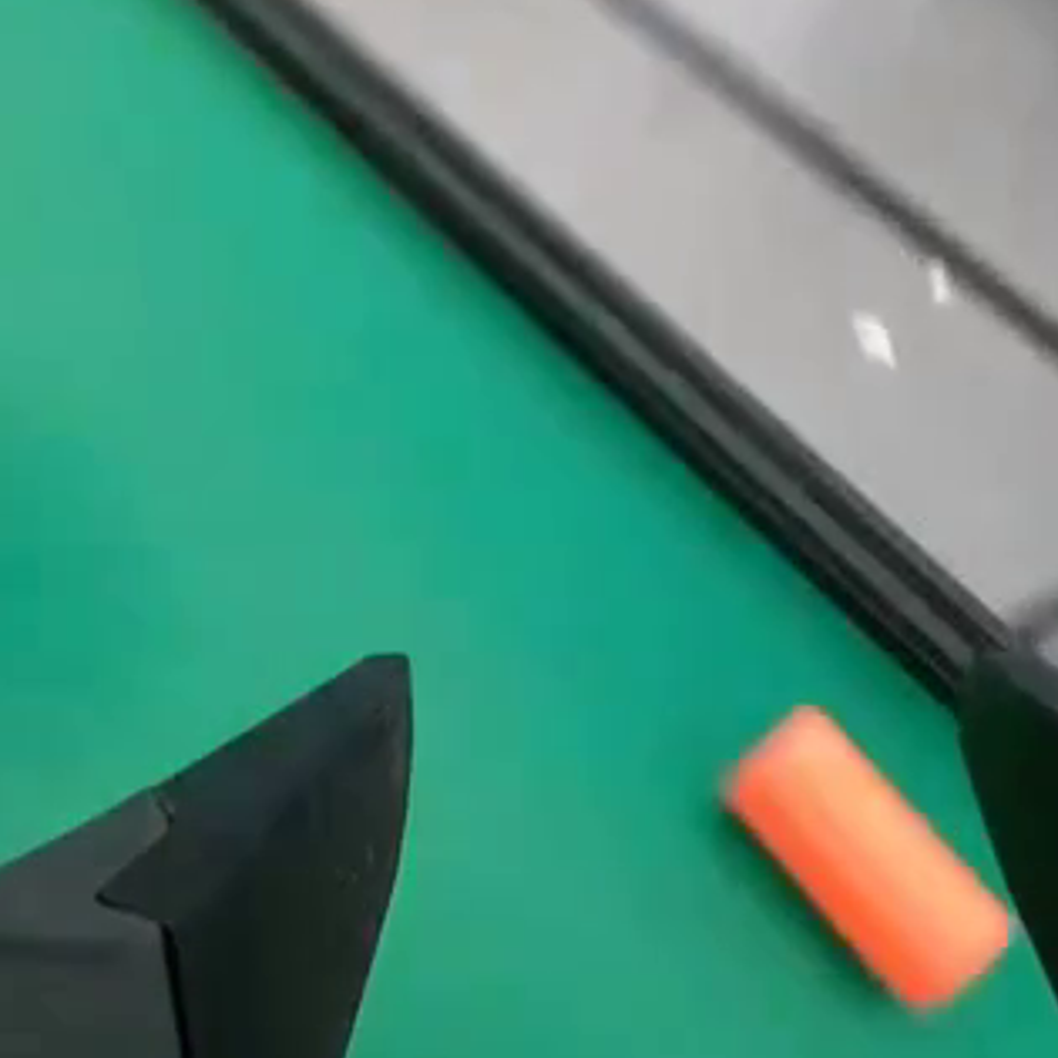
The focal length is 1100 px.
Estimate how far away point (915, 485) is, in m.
1.39
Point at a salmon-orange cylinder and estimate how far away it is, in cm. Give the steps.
Position in the image: (821, 807)
Edge pixels: (817, 907), (918, 814)
Span in pixels = √((918 - 817)² + (907 - 814)²) = 137 px
Real span ≈ 3.0 cm
Distance = focal length × real span / span in pixels = 1100 × 3.0 / 137 = 24.1 cm
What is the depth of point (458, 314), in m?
0.31
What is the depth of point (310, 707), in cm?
9.1
